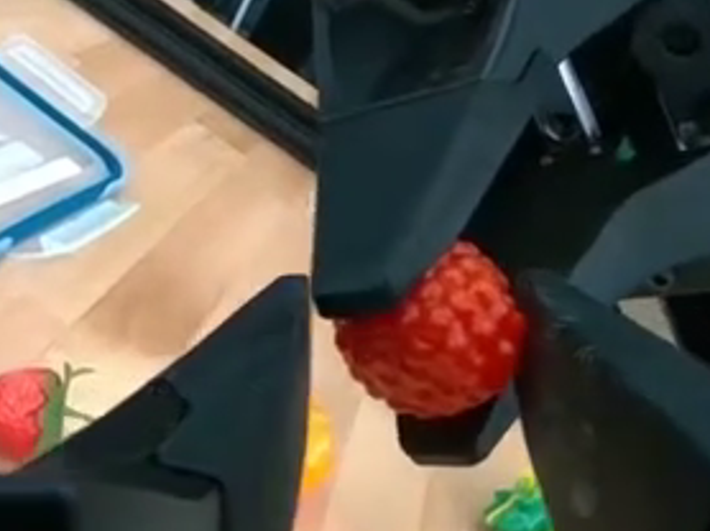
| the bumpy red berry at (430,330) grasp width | 2 cm |
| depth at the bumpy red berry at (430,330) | 10 cm |
